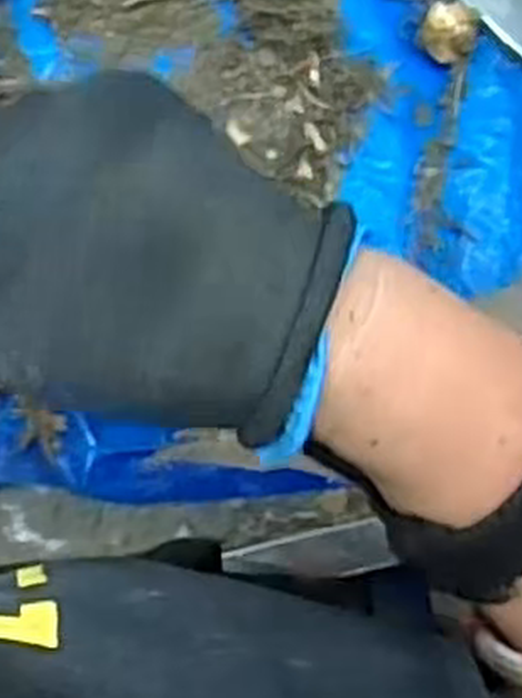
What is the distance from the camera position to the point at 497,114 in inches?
19.22

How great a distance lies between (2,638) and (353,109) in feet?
1.019

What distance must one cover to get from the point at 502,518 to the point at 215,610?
7.3 cm

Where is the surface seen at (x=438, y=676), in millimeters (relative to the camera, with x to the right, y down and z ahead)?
(37, 70, 240)

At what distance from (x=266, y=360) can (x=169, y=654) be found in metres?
0.065

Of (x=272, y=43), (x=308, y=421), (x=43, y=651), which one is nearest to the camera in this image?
(x=43, y=651)

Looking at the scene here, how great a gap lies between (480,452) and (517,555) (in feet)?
0.106

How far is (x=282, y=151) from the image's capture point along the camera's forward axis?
1.524 feet

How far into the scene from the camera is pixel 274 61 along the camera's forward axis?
1.522 ft

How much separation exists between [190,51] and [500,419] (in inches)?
10.00

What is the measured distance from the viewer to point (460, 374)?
26.2 centimetres

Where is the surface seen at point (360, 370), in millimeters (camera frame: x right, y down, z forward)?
(22, 5, 251)

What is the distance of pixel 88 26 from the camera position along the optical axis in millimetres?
451

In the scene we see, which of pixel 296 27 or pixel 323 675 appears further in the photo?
pixel 296 27

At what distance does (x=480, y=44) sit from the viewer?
0.487 meters

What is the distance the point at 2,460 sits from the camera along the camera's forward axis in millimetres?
406

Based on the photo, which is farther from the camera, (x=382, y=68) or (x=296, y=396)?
(x=382, y=68)

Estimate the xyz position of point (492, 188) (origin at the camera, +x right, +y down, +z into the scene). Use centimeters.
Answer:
(9.7, -6.8, 48.6)

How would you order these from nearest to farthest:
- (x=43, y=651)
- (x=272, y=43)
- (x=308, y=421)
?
(x=43, y=651) → (x=308, y=421) → (x=272, y=43)

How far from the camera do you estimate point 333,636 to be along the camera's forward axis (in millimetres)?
242

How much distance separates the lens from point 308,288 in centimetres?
24.4

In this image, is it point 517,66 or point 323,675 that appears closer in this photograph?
point 323,675
